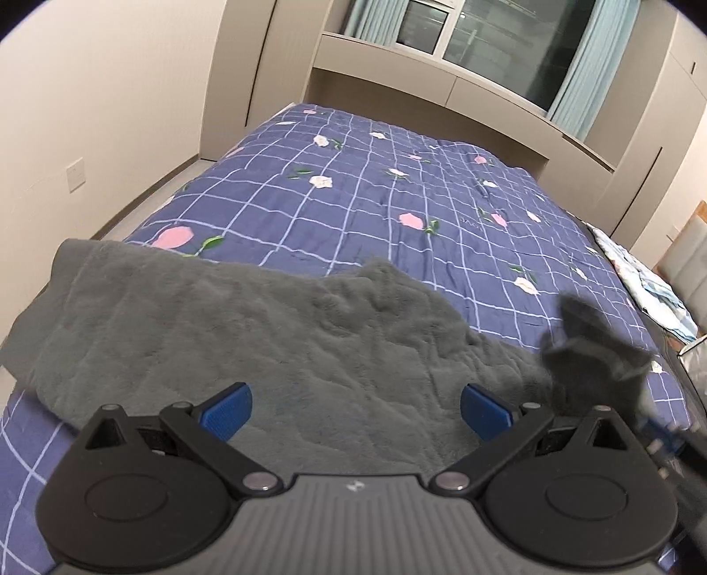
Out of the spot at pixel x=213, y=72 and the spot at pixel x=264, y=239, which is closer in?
the spot at pixel x=264, y=239
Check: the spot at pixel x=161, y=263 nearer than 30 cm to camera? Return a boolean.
true
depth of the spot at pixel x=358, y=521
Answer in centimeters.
4.9 cm
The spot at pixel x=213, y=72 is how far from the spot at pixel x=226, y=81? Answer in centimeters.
10.2 cm
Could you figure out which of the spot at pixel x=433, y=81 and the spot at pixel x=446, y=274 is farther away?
the spot at pixel x=433, y=81
